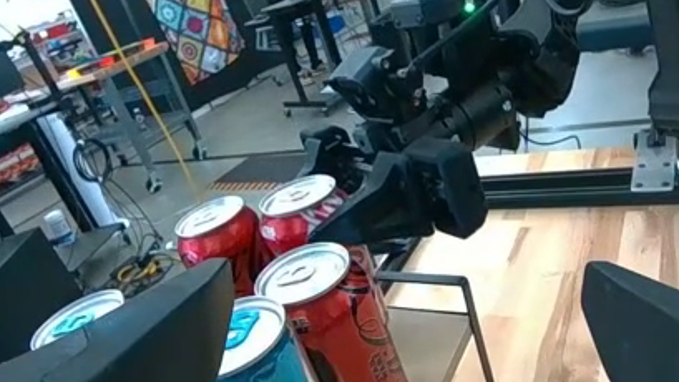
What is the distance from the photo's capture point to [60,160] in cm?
323.1

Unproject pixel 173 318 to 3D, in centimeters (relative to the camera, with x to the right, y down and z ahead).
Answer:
(-2.5, 1.9, 8.1)

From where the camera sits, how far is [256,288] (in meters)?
0.289

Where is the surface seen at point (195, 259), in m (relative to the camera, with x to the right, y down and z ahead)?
(-0.103, 0.049, 0.388)

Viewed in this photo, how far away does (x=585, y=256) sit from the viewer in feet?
2.059

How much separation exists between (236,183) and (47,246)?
1409 millimetres

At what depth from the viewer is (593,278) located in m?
0.101

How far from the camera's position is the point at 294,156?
379.2 cm

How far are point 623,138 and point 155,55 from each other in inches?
132.95

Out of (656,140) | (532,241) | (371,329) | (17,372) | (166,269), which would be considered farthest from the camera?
(166,269)

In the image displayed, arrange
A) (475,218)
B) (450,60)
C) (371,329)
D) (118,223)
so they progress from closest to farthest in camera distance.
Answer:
(371,329) < (475,218) < (450,60) < (118,223)

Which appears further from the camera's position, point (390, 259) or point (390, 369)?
point (390, 259)

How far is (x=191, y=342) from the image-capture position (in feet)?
0.285

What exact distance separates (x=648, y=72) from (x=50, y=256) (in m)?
3.410

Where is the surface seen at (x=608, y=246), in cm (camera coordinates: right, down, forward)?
(32.3, 6.7, 63.2)

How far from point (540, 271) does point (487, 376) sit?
263mm

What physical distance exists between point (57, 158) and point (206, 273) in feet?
11.617

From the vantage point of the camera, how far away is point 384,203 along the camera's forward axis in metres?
0.341

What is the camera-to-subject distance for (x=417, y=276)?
0.397 meters

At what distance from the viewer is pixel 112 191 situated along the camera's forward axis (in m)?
4.368

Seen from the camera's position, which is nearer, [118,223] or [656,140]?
[656,140]

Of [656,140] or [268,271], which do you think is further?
[656,140]

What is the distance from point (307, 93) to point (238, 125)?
70.9 cm
